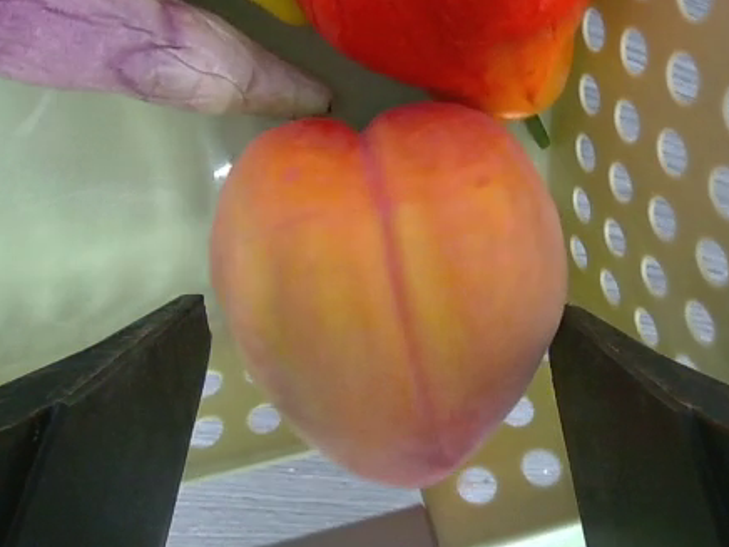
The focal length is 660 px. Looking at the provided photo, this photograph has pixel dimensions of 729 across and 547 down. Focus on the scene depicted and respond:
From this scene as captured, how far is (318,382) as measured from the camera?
4.49 inches

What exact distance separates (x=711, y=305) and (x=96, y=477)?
0.353 ft

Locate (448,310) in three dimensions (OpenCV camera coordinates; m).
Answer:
(0.014, 0.006, 0.109)

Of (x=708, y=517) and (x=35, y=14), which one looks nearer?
(x=708, y=517)

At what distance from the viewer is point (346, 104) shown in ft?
0.524

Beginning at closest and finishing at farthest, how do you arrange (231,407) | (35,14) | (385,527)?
(35,14) < (385,527) < (231,407)

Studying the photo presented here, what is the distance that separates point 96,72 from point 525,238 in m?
0.081

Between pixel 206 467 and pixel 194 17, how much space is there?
100mm

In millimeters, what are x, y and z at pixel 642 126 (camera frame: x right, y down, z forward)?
(55, -29, 126)

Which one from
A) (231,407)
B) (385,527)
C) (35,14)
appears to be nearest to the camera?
(35,14)

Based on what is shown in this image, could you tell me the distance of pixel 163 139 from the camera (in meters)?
0.157

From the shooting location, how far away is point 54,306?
17.9 centimetres

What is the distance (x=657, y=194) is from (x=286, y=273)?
0.075 metres

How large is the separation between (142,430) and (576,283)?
0.116 metres

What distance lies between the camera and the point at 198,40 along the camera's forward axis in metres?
0.119

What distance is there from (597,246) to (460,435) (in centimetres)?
6.8

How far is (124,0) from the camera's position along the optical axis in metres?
0.112

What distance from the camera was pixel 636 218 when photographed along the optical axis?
138mm

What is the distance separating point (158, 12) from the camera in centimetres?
11.5

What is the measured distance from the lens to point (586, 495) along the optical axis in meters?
0.121

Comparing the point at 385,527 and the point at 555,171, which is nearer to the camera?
the point at 385,527

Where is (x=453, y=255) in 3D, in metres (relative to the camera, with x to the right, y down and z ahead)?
(0.015, -0.003, 0.108)

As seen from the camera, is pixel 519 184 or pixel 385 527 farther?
pixel 385 527
